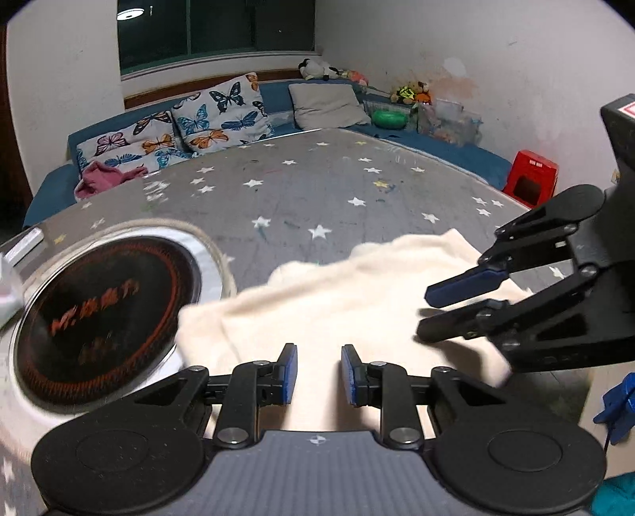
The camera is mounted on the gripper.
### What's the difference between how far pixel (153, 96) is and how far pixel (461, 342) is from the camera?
133.0 cm

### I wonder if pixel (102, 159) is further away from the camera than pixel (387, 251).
Yes

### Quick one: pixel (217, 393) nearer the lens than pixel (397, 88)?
Yes

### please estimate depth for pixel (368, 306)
21.3 cm

